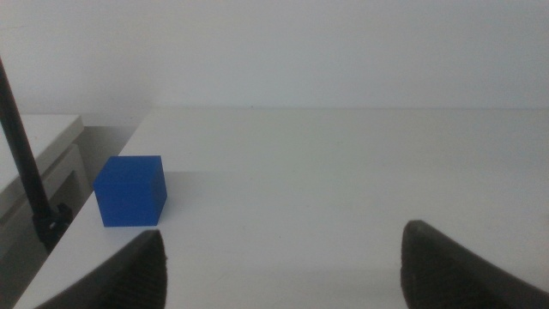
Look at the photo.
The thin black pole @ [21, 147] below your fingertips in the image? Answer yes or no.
No

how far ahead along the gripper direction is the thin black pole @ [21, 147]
Approx. 310 millimeters

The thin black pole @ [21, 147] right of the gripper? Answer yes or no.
No

